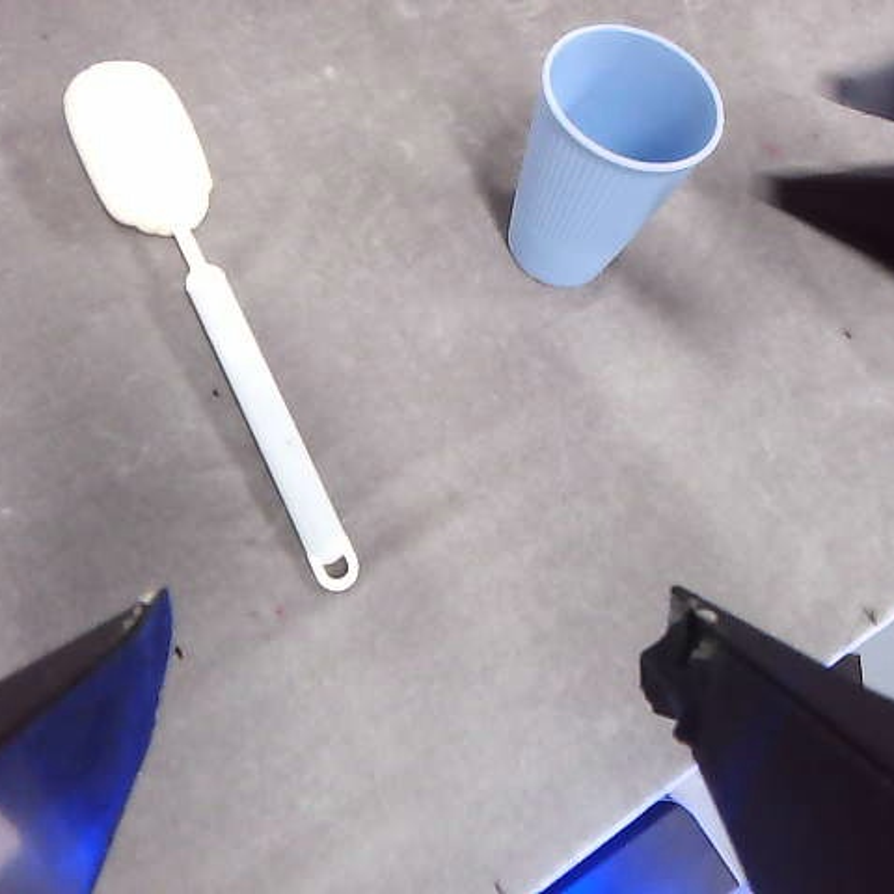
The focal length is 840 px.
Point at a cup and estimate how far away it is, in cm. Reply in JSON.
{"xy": [630, 112], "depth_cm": 41.2}
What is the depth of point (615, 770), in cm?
35.2
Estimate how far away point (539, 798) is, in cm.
34.3
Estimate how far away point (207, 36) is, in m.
0.490
